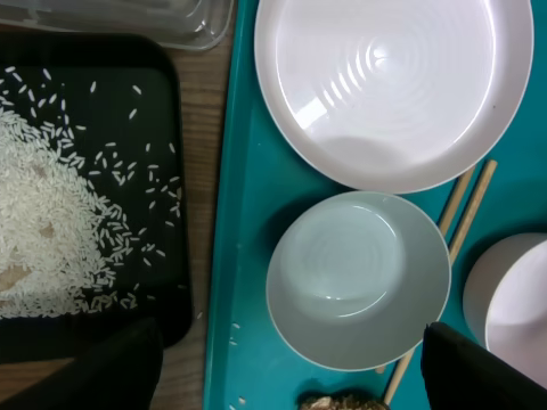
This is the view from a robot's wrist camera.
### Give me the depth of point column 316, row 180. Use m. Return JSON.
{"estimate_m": 0.262}

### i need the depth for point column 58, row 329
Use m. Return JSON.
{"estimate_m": 0.264}

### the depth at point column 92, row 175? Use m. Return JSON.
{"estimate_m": 0.249}

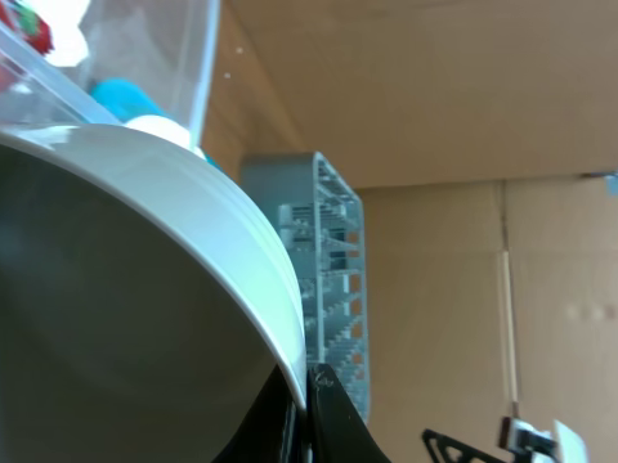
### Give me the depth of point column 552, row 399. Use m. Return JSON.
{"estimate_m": 1.028}

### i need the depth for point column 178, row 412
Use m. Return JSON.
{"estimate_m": 0.130}

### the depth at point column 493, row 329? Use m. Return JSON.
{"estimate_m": 1.081}

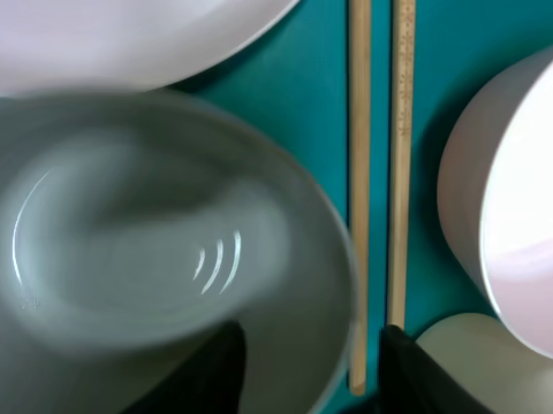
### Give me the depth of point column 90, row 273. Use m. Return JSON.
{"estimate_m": 0.132}

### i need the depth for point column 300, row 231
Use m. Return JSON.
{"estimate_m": 0.133}

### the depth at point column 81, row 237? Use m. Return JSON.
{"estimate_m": 0.127}

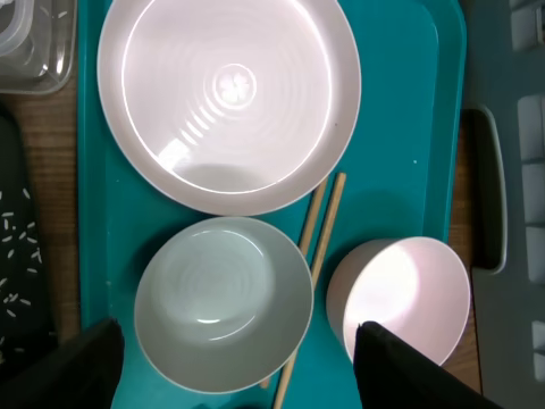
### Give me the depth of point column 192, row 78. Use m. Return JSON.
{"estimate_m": 0.253}

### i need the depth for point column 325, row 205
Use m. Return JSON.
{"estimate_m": 0.305}

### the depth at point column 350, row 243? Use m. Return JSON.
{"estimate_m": 0.321}

